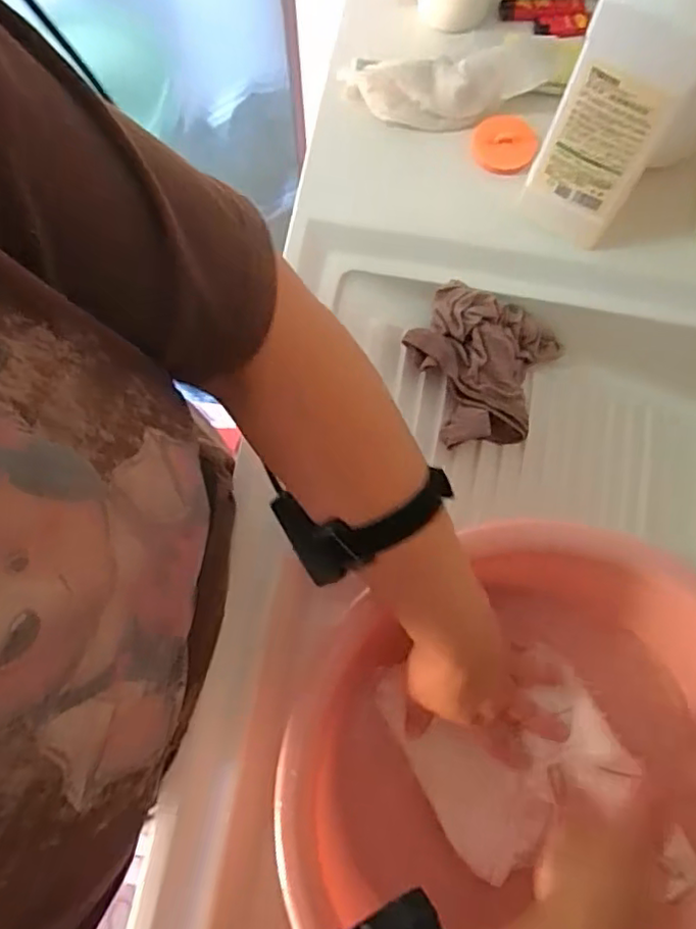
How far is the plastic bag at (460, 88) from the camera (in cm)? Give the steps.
Endpoints: (345, 94), (554, 62)
Physical size ≈ 19.1 cm
Size in the image = √((554 - 345)² + (94 - 62)²) = 211 px
Focal length ≈ 630 px
Distance = focal length × physical size / size in the image = 630 × 19.1 / 211 = 57.0 cm
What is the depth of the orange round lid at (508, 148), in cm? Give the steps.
Endpoints: (470, 144), (539, 144)
Physical size ≈ 6.2 cm
Size in the image = 539 - 470 = 69 px
Distance = focal length × physical size / size in the image = 630 × 6.2 / 69 = 56.6 cm
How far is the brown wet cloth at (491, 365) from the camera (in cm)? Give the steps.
Endpoints: (452, 281), (452, 449)
Physical size ≈ 14.6 cm
Size in the image = 449 - 281 = 168 px
Distance = focal length × physical size / size in the image = 630 × 14.6 / 168 = 54.8 cm
